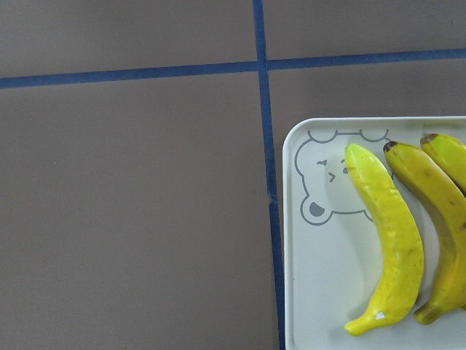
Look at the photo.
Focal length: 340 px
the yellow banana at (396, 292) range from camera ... 338 millimeters.
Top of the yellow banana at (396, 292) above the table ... 32 millimeters.
